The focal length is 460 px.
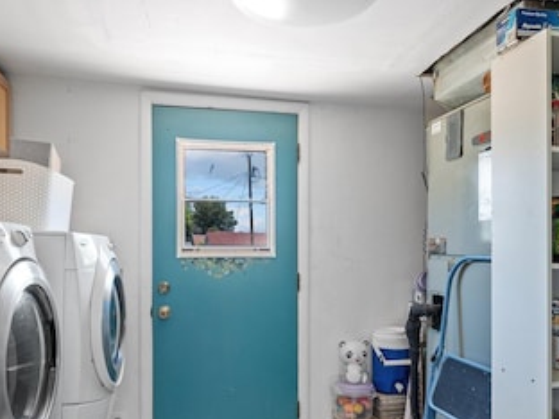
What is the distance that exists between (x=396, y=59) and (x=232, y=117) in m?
0.96

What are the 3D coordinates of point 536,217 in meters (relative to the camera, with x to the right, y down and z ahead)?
(0.81, 0.03, 1.45)

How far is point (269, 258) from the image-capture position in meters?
2.67

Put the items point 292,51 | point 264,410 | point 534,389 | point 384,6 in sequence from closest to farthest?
point 534,389 → point 384,6 → point 292,51 → point 264,410

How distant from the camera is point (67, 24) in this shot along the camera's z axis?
1910 millimetres

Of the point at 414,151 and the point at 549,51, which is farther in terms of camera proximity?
the point at 414,151

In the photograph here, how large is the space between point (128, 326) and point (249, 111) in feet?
4.54

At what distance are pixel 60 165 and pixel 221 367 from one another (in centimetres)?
135

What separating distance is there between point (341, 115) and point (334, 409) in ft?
5.79

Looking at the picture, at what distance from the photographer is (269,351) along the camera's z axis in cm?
261

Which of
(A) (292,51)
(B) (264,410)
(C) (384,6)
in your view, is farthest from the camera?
(B) (264,410)

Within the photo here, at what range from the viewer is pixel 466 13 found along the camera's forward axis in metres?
1.82

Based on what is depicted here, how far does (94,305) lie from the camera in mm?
1824

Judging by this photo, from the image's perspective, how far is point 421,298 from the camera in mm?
2519

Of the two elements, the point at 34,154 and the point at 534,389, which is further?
the point at 34,154

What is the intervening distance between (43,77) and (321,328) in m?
2.05

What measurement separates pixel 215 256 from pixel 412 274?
1233mm

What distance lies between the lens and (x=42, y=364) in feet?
4.58

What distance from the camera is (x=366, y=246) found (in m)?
2.83

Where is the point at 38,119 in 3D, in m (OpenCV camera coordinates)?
(-1.26, -0.46, 2.48)

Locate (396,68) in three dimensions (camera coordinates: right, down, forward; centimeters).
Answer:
(57, -67, 234)

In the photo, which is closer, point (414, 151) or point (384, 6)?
point (384, 6)

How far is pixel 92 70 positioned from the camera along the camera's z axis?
2.39 m
